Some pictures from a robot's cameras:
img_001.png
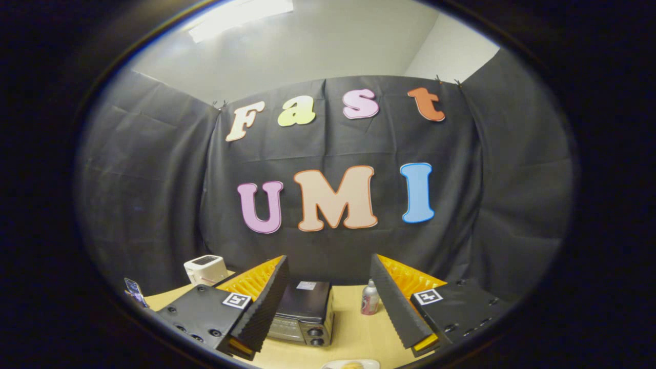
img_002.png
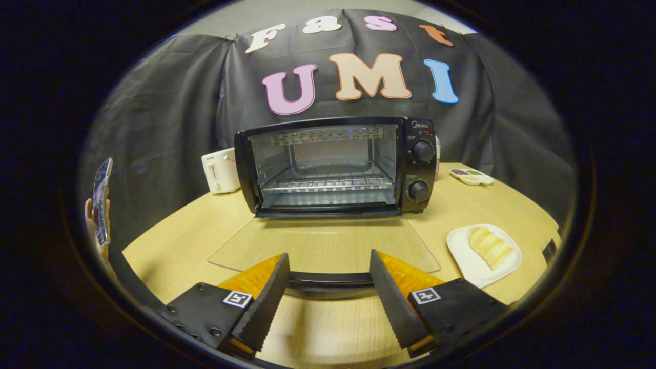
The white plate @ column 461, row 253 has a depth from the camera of 180 millimeters.
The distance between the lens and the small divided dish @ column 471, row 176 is 443 millimeters.
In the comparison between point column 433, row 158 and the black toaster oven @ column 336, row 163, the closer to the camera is point column 433, row 158.
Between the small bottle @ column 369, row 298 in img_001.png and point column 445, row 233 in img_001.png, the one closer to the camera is the small bottle @ column 369, row 298 in img_001.png.
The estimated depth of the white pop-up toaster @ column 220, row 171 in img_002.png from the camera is 474 millimeters.
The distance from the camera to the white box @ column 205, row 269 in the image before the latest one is 490 millimeters.
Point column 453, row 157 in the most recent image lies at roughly 681 millimeters from the camera.
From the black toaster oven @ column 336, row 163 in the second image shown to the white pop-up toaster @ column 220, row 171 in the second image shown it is 391 millimeters.
